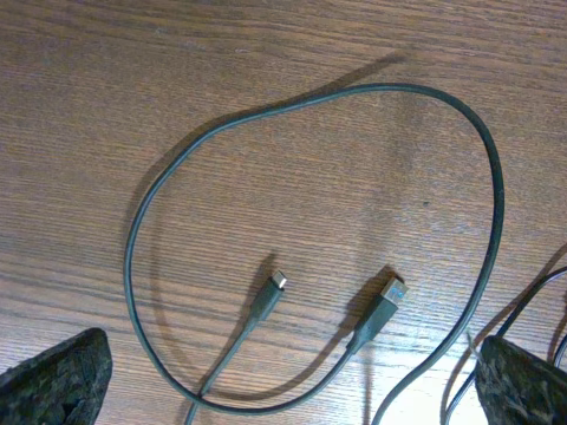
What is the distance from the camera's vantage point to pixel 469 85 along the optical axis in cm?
20.9

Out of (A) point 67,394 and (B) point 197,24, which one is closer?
(A) point 67,394

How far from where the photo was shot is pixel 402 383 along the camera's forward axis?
9.04 inches

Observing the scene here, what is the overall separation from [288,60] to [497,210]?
147 millimetres

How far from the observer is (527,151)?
0.212 metres

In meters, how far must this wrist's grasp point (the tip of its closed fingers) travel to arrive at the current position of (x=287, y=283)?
0.132

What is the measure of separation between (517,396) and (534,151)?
180 mm

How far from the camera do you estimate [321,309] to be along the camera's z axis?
22.7 cm

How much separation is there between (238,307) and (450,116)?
165 millimetres

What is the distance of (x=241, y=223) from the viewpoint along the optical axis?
223mm

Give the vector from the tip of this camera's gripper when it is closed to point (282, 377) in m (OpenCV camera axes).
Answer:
(-0.003, 0.066, 0.138)

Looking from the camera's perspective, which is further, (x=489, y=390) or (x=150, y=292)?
(x=150, y=292)

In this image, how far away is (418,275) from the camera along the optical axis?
222 mm

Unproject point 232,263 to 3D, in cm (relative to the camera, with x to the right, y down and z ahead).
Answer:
(-3.0, 3.0, 22.6)

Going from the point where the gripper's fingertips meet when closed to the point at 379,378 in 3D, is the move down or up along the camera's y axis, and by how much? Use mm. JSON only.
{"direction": "down", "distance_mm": 66}

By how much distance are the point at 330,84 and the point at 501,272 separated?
0.484 feet

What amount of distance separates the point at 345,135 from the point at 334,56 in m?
0.044

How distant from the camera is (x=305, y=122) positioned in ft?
0.707

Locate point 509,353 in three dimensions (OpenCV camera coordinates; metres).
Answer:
(0.049, 0.030, 0.080)

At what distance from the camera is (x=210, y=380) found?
0.767 ft

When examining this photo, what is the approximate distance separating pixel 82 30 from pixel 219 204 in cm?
12.3

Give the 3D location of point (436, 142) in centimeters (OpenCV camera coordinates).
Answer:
(8.7, -4.0, 21.3)

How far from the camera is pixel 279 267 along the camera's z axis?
0.225 m

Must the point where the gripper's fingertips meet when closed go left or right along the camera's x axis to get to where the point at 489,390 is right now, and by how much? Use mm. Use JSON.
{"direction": "right", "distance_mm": 45}

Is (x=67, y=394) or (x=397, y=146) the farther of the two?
(x=397, y=146)
